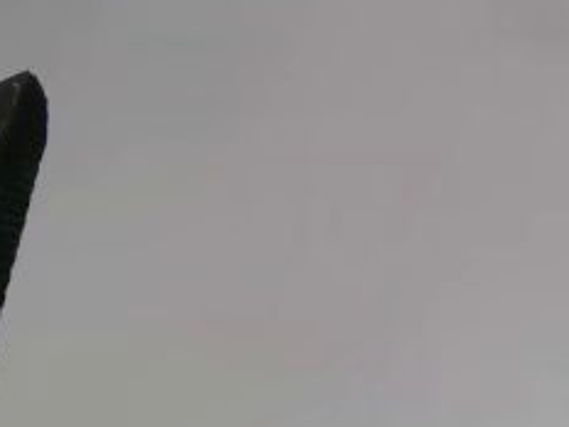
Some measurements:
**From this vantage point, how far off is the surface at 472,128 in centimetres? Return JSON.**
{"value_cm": 34.3}

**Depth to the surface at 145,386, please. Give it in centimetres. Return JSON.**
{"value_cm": 26.0}

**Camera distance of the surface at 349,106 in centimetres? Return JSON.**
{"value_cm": 35.5}

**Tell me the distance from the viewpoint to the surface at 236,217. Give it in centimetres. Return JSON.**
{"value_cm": 31.0}

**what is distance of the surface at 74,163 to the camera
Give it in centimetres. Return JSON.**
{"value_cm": 33.5}

